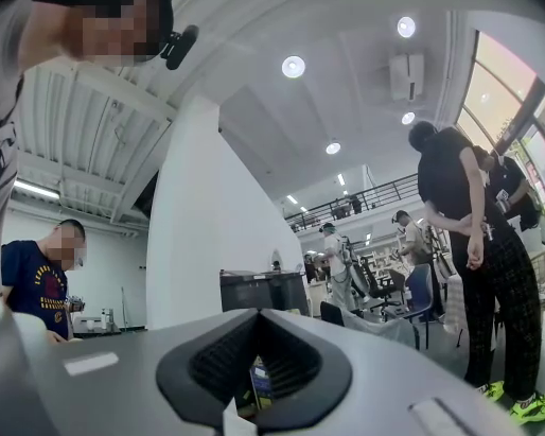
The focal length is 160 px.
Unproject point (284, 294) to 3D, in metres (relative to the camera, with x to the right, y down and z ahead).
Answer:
(0.138, 0.806, 1.585)

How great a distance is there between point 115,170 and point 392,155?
26.590 ft

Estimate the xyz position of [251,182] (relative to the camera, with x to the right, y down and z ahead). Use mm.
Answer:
(-412, -711, 3196)

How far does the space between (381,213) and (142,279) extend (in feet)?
24.216

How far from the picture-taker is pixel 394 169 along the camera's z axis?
5387 millimetres

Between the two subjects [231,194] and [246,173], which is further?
[246,173]

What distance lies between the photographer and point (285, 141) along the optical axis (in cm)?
566.4

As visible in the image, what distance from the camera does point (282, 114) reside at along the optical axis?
15.459 ft

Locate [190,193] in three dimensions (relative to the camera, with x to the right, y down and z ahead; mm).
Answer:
(-375, -117, 680)

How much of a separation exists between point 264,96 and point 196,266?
5.179 m

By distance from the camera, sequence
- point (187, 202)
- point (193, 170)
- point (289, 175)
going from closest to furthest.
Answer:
point (187, 202) → point (193, 170) → point (289, 175)

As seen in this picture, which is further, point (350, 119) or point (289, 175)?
point (289, 175)

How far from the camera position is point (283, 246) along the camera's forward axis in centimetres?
357.2

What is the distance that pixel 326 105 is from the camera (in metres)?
4.355

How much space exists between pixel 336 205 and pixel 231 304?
632.1 cm

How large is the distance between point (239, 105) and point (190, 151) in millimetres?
4685

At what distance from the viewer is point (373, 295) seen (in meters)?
2.510

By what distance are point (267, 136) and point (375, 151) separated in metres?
4.235

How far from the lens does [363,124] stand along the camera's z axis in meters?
4.843

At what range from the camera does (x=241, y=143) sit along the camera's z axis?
5.530m

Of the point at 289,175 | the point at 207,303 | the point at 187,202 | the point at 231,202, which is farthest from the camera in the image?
the point at 289,175

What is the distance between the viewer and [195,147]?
805 millimetres

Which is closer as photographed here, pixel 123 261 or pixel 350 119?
pixel 123 261
